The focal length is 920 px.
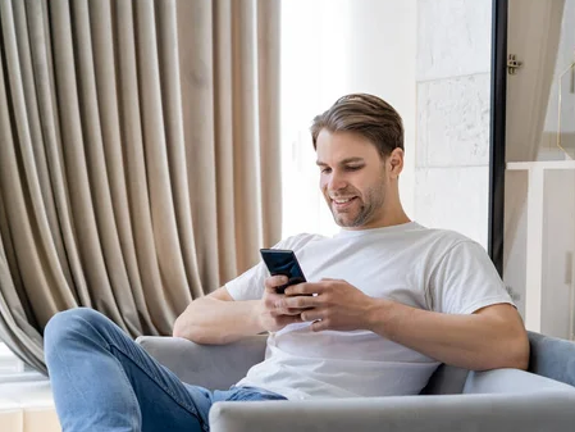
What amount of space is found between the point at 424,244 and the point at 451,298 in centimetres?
17

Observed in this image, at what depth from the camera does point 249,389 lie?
2.00m

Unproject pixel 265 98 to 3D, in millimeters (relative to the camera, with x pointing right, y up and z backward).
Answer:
(-85, 459, -3575)

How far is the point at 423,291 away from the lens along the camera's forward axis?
1993 mm

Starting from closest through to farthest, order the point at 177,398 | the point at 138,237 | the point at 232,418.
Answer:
the point at 232,418 → the point at 177,398 → the point at 138,237

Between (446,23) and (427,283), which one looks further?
(446,23)

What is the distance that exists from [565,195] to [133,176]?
1491mm

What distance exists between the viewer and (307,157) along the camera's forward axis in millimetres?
3832

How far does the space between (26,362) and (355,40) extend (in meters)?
1.82

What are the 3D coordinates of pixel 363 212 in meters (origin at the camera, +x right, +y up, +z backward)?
(0.17, 0.01, -2.11)

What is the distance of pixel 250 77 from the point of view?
11.4ft

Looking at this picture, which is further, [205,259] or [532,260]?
[205,259]

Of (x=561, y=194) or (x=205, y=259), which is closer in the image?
(x=561, y=194)

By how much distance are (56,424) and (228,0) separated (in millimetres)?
1652

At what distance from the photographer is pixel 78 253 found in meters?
3.25

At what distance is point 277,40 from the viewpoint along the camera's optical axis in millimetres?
3560

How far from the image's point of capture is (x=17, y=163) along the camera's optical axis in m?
3.15

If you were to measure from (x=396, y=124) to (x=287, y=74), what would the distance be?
1.75 meters

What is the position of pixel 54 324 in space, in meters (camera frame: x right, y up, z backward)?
(-0.49, -0.23, -1.91)

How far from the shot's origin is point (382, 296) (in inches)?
78.7

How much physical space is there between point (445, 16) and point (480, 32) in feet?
0.82

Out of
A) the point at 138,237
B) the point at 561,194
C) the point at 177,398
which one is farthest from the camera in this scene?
the point at 138,237

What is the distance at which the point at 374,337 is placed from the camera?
198 centimetres
